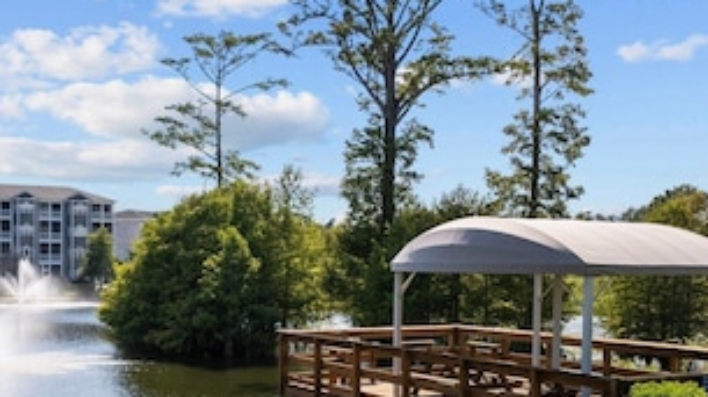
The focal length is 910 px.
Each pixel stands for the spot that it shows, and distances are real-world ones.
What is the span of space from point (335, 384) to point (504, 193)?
1940cm

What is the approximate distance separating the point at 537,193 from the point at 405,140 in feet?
20.9

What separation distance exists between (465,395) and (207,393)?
60.5 feet

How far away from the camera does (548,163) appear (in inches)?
1271

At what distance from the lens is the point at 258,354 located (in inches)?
1622

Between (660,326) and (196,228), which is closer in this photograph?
(660,326)

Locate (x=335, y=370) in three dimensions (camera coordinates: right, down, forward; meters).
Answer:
(-0.30, 2.78, 14.58)

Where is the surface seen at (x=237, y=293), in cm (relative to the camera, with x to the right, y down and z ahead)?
(-516, 424, 4001)

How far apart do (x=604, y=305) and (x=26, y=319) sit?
38.9m

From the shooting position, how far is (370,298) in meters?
33.5

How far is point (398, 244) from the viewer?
33.1m

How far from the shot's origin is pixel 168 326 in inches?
1592

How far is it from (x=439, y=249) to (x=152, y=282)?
105ft

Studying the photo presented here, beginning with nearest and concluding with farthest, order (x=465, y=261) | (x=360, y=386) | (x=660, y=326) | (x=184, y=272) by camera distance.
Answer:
(x=465, y=261)
(x=360, y=386)
(x=660, y=326)
(x=184, y=272)

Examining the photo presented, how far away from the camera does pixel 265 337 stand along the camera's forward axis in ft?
134

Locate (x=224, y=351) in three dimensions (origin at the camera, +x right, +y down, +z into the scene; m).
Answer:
(-5.93, 6.98, 40.84)

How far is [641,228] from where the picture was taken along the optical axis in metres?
12.8

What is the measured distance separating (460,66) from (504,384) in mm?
23568

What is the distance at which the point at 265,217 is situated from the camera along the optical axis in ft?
146

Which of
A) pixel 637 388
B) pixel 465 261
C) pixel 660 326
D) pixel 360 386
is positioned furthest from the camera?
pixel 660 326

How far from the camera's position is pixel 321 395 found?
1479 cm

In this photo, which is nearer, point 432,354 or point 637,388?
point 637,388

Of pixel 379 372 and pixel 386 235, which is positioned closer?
pixel 379 372
